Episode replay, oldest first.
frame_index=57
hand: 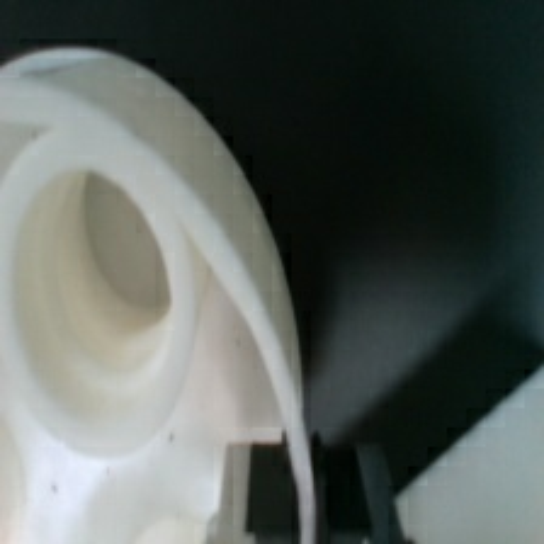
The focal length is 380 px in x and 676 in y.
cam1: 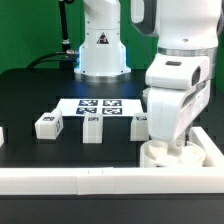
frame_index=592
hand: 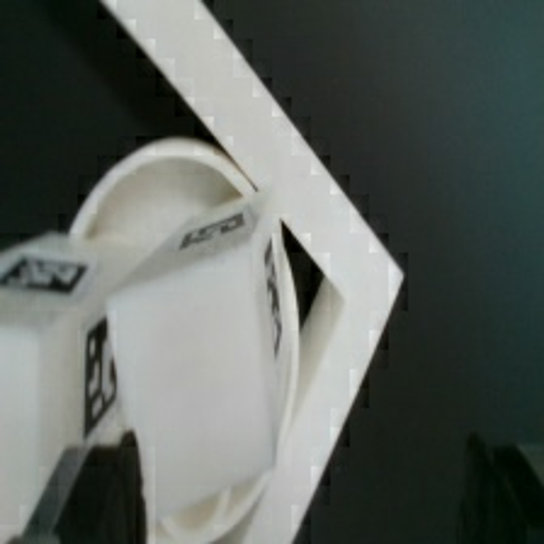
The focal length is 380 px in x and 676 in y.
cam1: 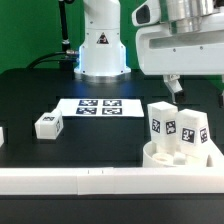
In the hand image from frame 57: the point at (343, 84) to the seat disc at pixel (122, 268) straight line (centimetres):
6.7
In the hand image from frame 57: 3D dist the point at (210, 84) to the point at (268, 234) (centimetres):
2.3
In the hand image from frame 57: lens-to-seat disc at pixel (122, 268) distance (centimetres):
10.8
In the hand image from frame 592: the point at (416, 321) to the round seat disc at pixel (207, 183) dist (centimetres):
12.1
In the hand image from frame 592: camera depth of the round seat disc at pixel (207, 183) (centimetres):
16.9
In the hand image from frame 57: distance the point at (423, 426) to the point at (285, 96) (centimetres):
6.1
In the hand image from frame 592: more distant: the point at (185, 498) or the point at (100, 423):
point at (100, 423)
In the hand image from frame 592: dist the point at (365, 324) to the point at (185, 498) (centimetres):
10.0
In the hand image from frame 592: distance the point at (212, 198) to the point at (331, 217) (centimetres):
5.3
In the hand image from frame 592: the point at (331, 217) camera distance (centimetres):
16.4
